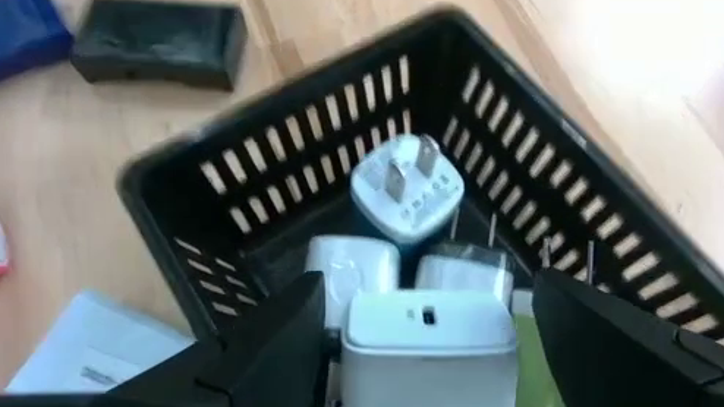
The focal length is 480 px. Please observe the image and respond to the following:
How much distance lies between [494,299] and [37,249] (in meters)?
0.16

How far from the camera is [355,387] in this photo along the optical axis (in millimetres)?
97

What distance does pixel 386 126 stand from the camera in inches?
6.68

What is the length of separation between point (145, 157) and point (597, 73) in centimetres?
18.6

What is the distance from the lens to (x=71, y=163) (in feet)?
0.62

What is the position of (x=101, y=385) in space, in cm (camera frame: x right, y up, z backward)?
(-7.1, -5.0, -13.4)

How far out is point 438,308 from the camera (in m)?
0.10

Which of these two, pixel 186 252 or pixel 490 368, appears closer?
pixel 490 368

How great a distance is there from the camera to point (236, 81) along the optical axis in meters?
0.20

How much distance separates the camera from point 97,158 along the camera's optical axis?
0.626 ft

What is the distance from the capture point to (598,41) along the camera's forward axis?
216 mm

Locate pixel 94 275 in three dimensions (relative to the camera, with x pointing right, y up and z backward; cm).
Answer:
(-9.2, -2.5, -17.0)

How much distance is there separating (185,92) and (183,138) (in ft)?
0.27

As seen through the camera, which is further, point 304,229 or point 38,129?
point 38,129

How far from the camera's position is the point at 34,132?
0.644 feet

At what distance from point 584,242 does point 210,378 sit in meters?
0.12

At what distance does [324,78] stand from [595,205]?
89 mm

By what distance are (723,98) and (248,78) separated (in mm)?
210

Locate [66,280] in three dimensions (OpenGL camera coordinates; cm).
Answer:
(-10.1, -2.7, -17.0)

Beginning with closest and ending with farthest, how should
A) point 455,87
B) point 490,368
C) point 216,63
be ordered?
point 490,368 → point 455,87 → point 216,63

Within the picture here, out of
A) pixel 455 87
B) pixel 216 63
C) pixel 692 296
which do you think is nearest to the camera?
pixel 692 296

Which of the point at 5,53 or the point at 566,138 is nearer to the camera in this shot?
the point at 566,138

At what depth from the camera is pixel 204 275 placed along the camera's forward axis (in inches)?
4.94
